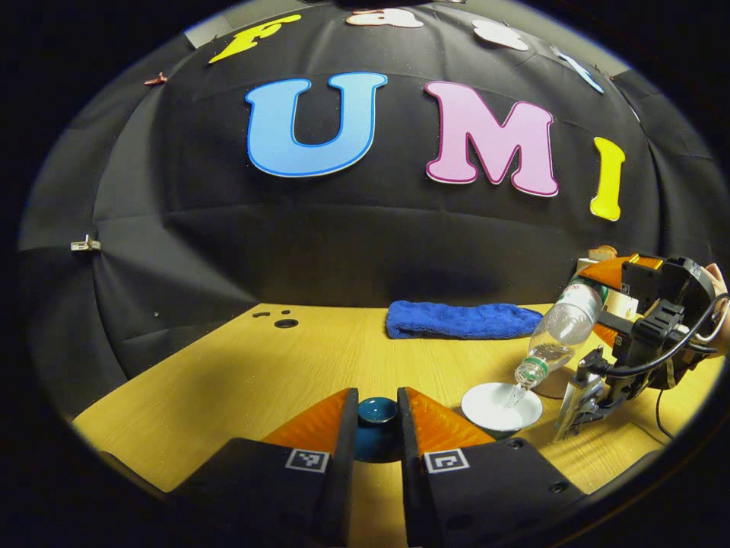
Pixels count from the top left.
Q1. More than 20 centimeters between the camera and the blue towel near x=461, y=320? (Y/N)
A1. Y

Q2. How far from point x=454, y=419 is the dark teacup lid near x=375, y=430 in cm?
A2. 4.1 centimeters

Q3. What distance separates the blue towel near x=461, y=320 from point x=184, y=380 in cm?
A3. 52.9 centimeters

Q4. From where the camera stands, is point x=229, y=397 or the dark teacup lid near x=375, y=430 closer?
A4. the dark teacup lid near x=375, y=430

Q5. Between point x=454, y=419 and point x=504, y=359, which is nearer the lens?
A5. point x=454, y=419

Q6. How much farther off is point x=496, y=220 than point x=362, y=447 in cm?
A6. 38.4 centimeters

